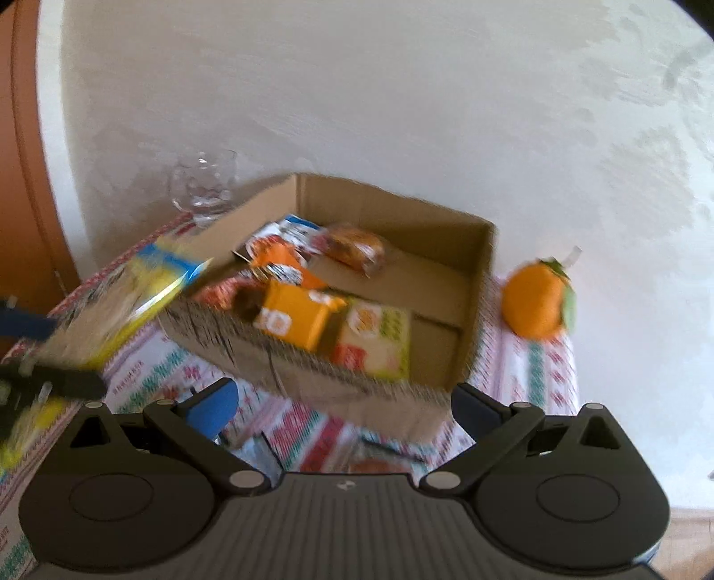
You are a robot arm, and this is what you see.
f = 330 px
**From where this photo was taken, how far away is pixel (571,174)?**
around 277 mm

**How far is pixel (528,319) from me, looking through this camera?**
around 297 mm

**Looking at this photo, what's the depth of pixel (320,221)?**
around 424 mm

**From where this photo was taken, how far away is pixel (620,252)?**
around 293 mm

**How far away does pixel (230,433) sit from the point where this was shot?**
around 215 mm

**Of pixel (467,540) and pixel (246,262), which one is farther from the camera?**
pixel (246,262)

